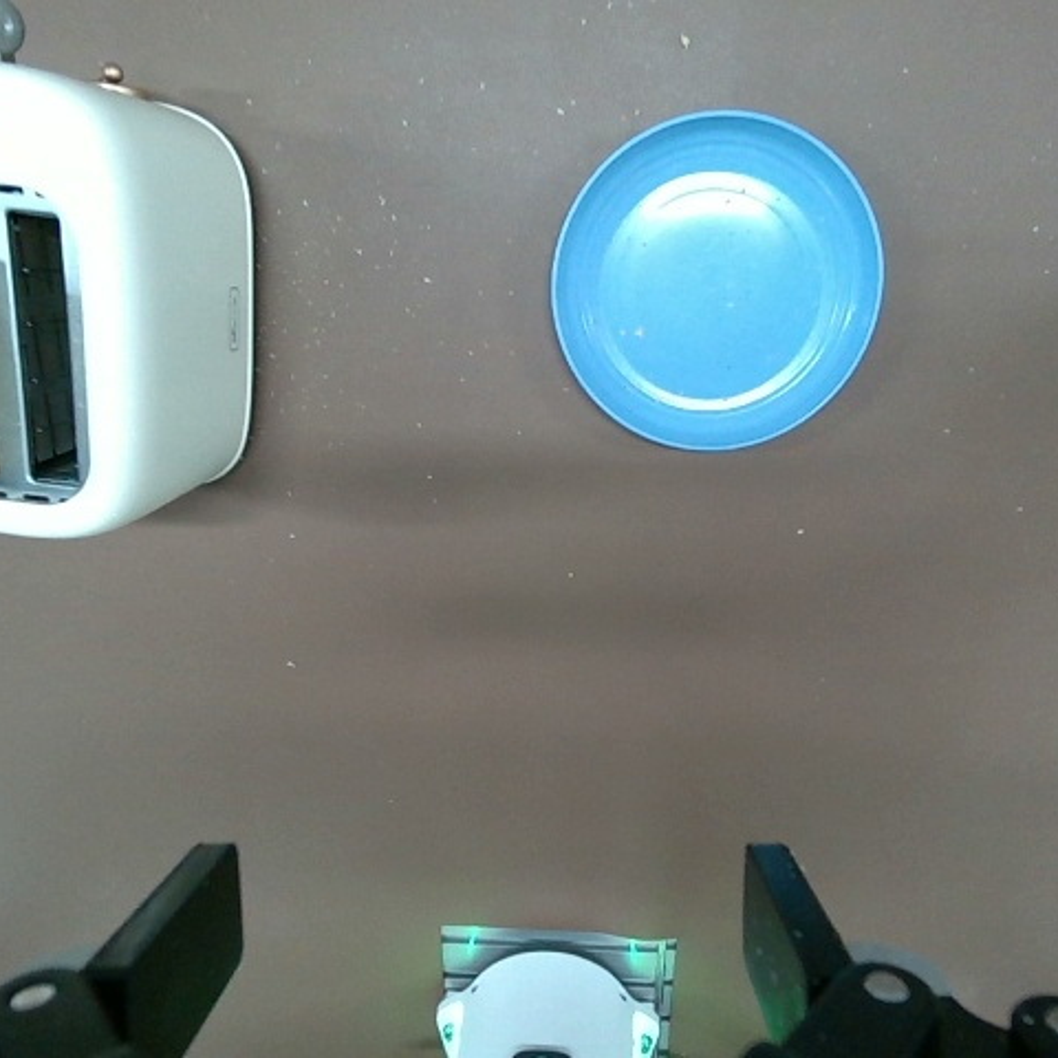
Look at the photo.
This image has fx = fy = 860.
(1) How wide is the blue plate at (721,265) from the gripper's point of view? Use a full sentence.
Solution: From the image, the width of the blue plate at (721,265) is estimated at 0.197 m.
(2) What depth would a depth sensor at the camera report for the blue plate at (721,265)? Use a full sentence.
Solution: The blue plate at (721,265) sits 0.527 m from the camera.
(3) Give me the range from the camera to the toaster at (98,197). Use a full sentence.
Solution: From the viewpoint of this photo, the toaster at (98,197) is 0.384 m away.
